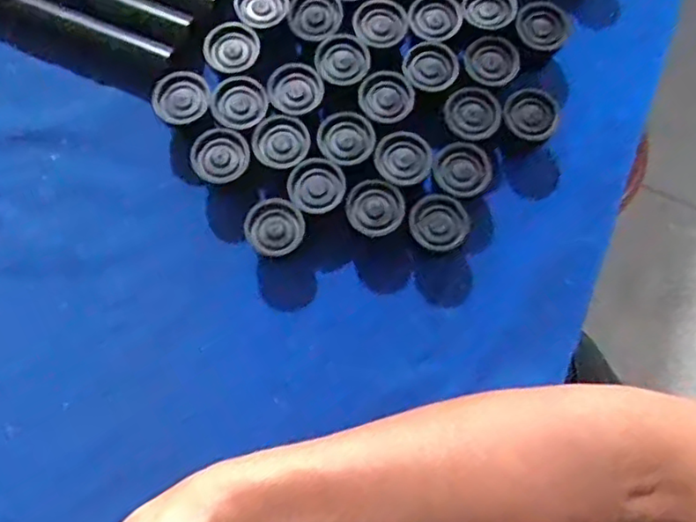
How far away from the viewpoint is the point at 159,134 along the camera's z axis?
0.423 meters

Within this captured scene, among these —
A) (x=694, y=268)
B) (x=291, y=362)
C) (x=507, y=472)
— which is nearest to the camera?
(x=507, y=472)

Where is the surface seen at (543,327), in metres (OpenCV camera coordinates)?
(0.122, 0.042, 0.403)

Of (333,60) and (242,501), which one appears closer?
(242,501)

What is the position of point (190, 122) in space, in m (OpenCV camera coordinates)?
(-0.099, -0.087, 0.402)

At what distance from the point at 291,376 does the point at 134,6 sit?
26.4cm

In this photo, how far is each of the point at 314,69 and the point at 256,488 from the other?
0.821ft

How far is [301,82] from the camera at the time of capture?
40.3 cm

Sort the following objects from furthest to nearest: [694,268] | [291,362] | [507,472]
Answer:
[694,268] > [291,362] > [507,472]

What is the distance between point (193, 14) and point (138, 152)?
3.80 inches

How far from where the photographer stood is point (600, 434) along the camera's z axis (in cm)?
31.8

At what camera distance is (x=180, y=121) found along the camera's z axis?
40.3 cm

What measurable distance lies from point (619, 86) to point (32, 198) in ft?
1.244

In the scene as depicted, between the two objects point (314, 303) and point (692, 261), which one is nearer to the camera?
point (314, 303)

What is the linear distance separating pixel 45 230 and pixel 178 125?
10.9cm

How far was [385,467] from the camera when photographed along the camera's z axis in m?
0.325

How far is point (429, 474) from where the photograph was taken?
0.321 m

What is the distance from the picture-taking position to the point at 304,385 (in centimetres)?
38.9

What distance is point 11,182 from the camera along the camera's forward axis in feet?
1.366

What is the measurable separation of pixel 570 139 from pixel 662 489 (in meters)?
0.221

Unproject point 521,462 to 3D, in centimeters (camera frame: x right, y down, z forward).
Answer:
(8.5, 9.9, 31.6)

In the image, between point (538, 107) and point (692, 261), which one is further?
point (692, 261)

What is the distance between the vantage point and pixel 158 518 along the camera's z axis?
30.9 centimetres
